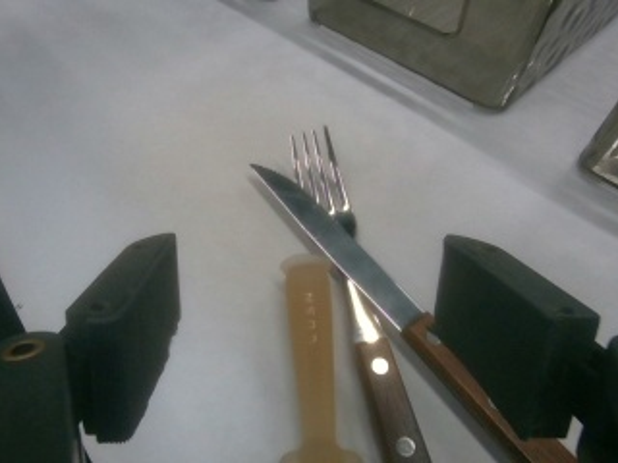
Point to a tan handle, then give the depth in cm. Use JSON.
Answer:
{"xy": [309, 338], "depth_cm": 15.5}

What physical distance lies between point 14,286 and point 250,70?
18.4 cm

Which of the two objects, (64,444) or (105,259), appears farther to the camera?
(105,259)

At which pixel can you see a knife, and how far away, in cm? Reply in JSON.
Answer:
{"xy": [333, 247], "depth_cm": 18.4}

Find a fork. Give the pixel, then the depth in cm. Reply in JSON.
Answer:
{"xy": [323, 174], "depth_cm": 21.7}

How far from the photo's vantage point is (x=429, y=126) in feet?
0.77

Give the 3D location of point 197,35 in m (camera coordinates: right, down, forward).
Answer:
(-0.079, -0.140, 0.293)

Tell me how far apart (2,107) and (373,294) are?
0.27 metres

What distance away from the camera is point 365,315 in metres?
0.17

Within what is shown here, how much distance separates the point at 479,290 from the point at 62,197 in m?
0.21

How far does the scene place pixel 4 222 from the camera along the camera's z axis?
0.673ft

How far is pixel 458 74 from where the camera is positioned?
0.23 metres

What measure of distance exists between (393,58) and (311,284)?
0.17 metres

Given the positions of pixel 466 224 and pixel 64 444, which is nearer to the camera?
pixel 64 444

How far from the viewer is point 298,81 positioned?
0.851 feet

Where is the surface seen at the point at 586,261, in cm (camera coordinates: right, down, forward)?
(11.5, 1.3, 18.6)

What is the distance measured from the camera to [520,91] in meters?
0.23

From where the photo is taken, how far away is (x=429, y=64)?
0.797ft

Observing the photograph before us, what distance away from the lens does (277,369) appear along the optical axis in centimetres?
16.3

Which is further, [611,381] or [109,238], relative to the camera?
[109,238]
